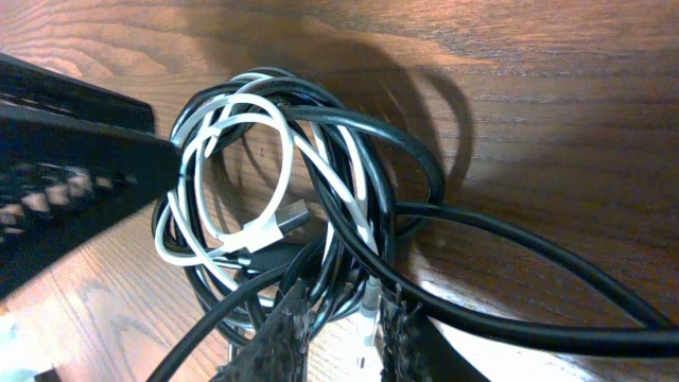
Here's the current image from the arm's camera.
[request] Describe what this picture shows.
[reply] A close-up view shows a tangle of black and white cables on a wood-grain surface, with dark gripper parts at the edges of the frame.
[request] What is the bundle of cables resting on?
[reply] The bundle of cables is resting on a brown wooden surface.
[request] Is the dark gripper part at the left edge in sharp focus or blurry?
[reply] It looks blurry.
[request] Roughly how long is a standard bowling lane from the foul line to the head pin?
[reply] It is about 18 metres, or 60 feet, long.
[request] Based on the wrist camera, what up or down move of the end effector aligns it with the point at (289, 221)? (in m)
[reply] 0.004 m up
